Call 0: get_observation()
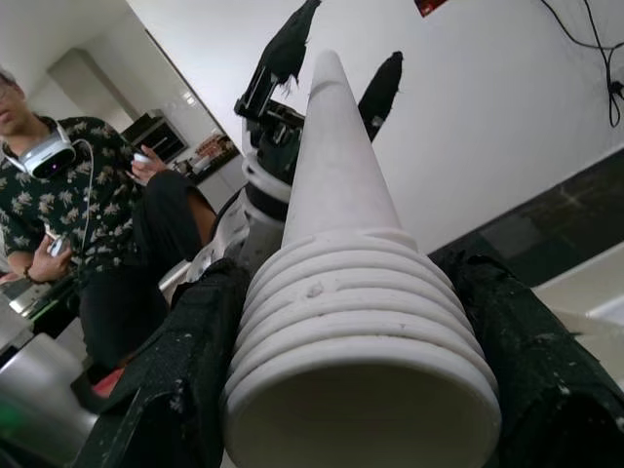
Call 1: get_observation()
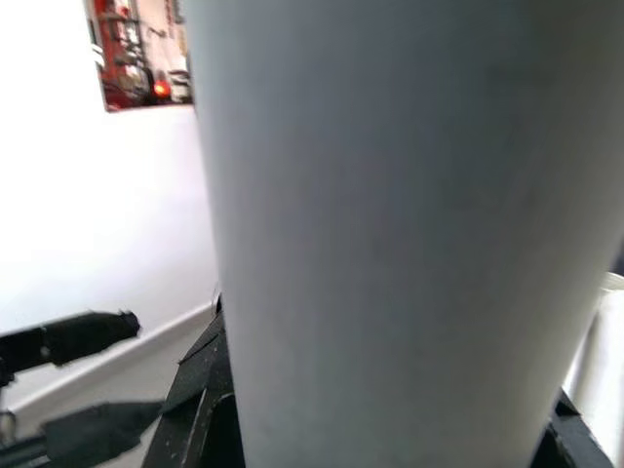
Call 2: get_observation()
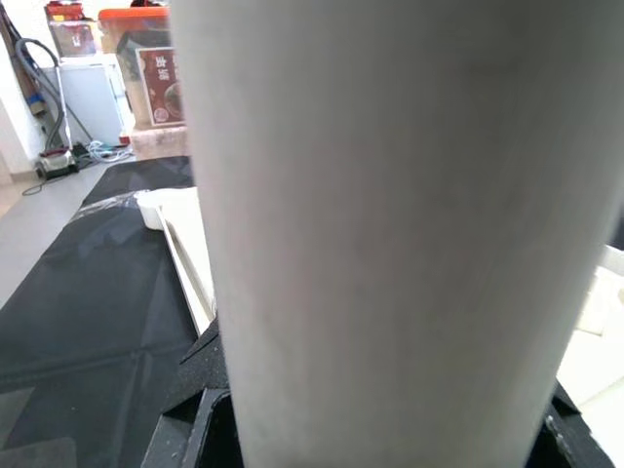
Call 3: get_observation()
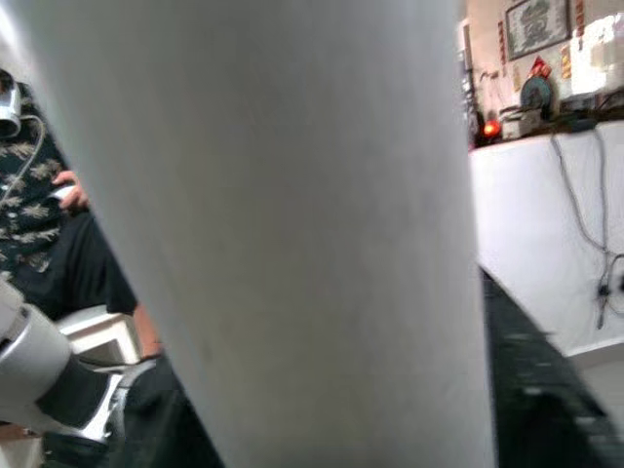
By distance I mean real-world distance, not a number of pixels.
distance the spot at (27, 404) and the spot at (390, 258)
0.316 m.

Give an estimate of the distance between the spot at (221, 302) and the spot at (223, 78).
0.029 m.

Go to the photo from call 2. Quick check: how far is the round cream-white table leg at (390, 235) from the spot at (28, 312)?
0.404 m.

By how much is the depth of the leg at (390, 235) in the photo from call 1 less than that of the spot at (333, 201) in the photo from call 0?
0.056 m.

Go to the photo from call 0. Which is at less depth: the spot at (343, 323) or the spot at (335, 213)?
The spot at (343, 323).

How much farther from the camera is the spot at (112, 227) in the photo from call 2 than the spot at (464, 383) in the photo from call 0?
0.424 m.

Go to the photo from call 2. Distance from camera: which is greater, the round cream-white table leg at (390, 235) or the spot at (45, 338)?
The spot at (45, 338).

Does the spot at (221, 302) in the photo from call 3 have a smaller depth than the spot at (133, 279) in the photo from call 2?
Yep.

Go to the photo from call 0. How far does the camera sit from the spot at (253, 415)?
0.066 m.

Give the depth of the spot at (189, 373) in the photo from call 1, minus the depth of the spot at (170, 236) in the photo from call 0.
-0.975 m.

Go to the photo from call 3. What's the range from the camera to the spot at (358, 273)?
0.052 m.

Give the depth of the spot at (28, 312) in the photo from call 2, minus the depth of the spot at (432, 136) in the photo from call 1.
0.302 m.

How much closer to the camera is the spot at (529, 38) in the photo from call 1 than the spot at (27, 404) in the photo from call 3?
0.223 m.

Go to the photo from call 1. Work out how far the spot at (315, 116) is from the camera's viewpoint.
0.046 m.

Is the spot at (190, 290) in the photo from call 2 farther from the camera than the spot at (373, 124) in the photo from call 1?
Yep.

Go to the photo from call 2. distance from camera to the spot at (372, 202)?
0.045 m.

